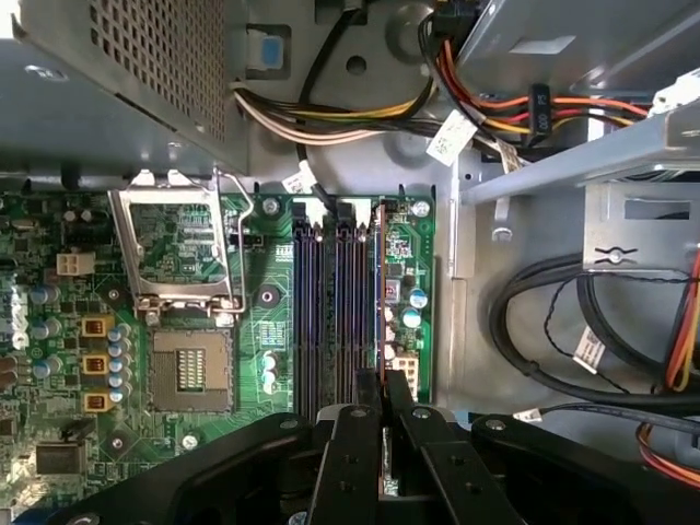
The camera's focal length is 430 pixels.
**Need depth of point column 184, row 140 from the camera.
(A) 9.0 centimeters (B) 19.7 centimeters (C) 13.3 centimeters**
C

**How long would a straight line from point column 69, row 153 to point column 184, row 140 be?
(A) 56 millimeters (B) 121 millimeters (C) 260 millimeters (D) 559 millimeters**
A

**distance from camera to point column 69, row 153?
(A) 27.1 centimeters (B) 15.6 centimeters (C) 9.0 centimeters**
B

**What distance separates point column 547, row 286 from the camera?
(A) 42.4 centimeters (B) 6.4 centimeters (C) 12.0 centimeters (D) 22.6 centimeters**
D

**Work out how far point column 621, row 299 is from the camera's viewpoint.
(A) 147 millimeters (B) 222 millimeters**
B

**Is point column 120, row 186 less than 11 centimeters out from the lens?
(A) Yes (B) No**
B

